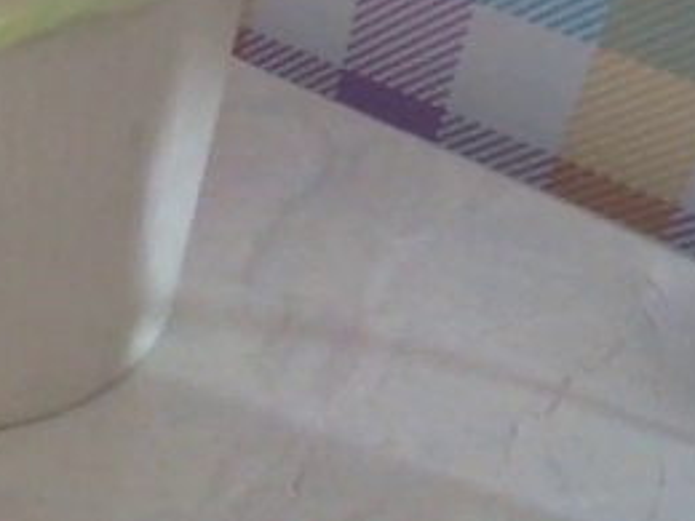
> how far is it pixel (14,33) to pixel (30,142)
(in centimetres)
4.7 centimetres.
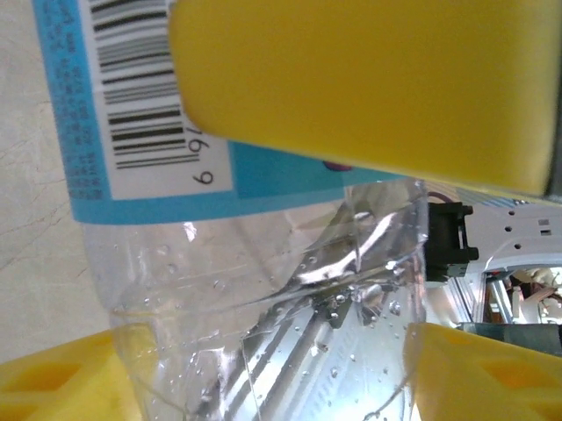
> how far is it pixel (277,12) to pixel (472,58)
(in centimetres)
2.0 centimetres.
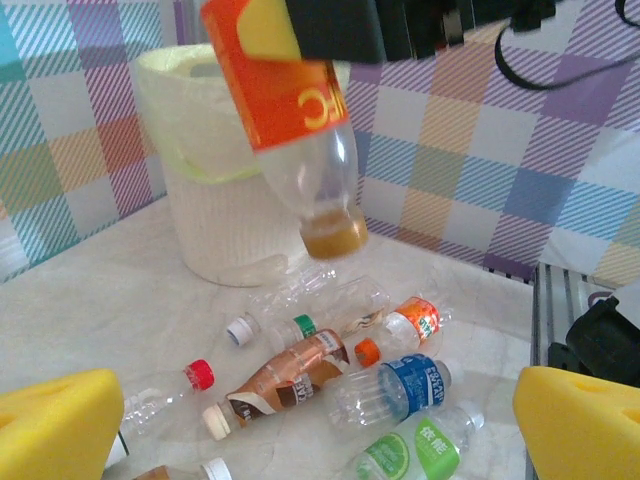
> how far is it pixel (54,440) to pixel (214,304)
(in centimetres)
50.2 centimetres.
